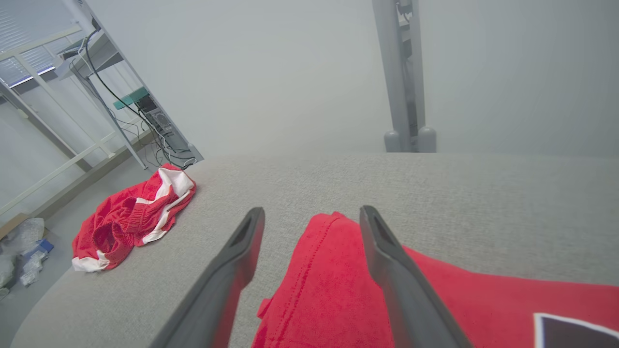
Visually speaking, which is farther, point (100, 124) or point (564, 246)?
point (100, 124)

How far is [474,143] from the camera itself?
506mm

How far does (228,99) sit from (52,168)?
210.9 cm

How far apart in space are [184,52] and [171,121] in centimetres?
33.4

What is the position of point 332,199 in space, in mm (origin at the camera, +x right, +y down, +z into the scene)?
(26, 8, 264)

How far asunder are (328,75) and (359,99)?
3.58 inches

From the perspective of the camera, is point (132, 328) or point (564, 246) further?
point (132, 328)

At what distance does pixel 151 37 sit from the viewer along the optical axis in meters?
0.736

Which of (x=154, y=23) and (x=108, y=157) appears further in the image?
(x=108, y=157)

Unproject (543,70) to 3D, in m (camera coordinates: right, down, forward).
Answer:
(0.379, -0.198, 0.365)

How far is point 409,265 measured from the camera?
74 millimetres

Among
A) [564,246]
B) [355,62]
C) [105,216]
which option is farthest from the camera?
[355,62]

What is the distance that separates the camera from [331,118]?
2.067ft

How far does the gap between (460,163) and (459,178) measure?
28 millimetres

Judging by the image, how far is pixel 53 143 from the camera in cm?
181.3

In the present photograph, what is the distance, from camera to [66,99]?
5.969ft

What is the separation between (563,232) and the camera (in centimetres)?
15.8

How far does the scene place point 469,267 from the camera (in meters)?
0.162

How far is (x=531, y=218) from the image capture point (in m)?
0.174

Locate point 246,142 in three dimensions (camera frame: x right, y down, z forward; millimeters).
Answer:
(-235, -186, 886)

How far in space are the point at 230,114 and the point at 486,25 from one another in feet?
2.345

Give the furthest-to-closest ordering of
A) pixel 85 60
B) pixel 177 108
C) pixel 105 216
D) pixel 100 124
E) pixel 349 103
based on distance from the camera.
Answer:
pixel 100 124
pixel 85 60
pixel 177 108
pixel 349 103
pixel 105 216

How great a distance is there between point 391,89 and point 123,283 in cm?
57.3
